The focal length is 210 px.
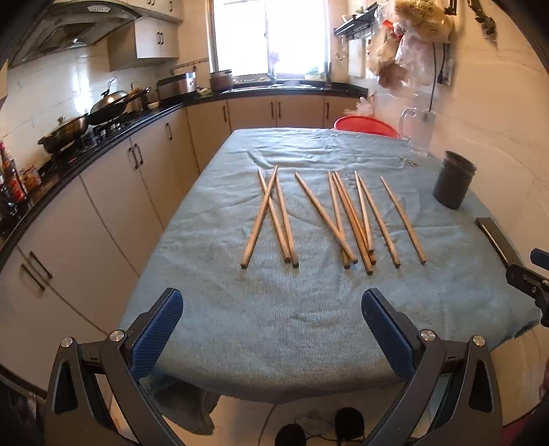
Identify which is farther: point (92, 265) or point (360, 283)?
point (92, 265)

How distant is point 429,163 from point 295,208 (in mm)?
497

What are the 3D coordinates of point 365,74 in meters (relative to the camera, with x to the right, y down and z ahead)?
(0.717, -1.191, 1.189)

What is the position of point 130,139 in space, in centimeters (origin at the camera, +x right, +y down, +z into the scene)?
(-73.9, -46.4, 83.9)

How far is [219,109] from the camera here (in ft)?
4.65

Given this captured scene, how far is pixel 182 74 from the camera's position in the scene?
1218 millimetres

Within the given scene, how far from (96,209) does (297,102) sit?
1453 millimetres

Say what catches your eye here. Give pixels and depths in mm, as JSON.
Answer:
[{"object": "chopsticks", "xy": [328, 220], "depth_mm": 286}]

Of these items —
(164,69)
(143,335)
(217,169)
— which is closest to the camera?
(143,335)

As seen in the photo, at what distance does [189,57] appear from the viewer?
1466mm

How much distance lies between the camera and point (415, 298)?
189 millimetres

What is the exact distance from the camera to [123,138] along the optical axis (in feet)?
2.58

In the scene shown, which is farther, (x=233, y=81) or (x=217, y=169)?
(x=233, y=81)

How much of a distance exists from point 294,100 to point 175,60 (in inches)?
54.47

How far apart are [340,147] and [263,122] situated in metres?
1.17

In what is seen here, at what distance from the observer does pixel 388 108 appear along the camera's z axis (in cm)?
99.5

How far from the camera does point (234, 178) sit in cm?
40.0

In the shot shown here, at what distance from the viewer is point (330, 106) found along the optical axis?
1.36 m
